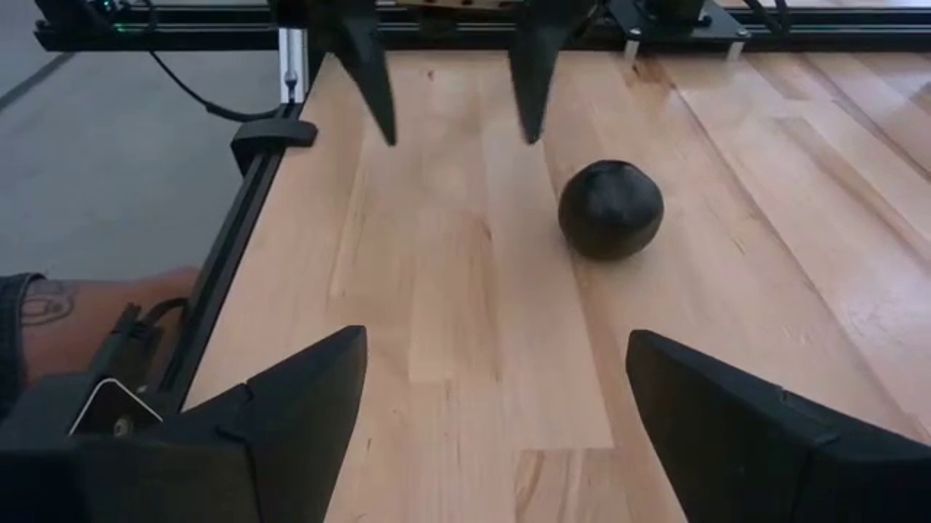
Q: What would you say the width of the blackish fruit at (x=613, y=196) is? (in centimeters) Reply in plain English.
A: It's about 5.6 cm across.
Q: How far back from the lens is the blackish fruit at (x=613, y=196)? (in centimeters) Reply in plain English.
A: 25.4 cm, roughly.
